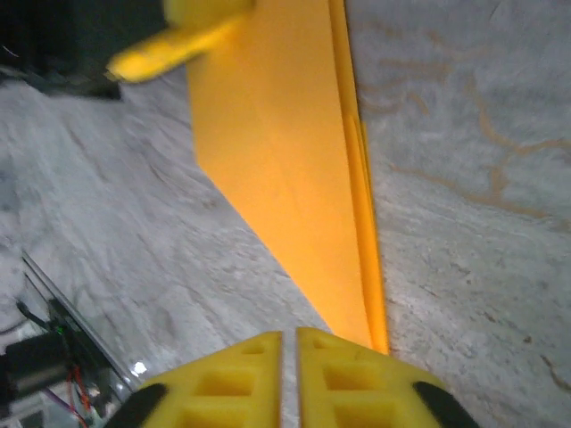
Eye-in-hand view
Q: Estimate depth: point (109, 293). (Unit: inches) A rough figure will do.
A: About 12 in.
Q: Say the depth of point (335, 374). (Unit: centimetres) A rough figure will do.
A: Around 7 cm.
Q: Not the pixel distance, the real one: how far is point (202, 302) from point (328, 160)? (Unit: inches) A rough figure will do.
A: Approximately 5 in.
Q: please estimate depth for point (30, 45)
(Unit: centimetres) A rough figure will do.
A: I'd say 12 cm.
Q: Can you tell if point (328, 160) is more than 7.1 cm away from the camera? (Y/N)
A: Y
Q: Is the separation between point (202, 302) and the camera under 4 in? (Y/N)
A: N
